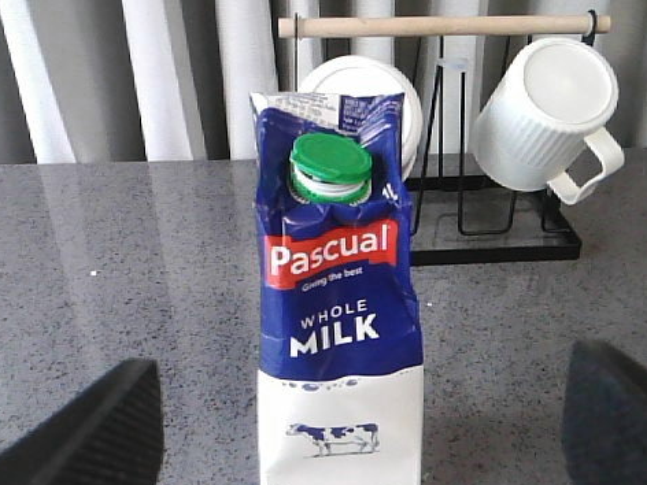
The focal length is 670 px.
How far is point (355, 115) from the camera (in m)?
0.27
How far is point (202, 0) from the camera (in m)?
0.62
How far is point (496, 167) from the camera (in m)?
0.51
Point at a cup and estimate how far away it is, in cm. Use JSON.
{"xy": [551, 104], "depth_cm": 44.6}
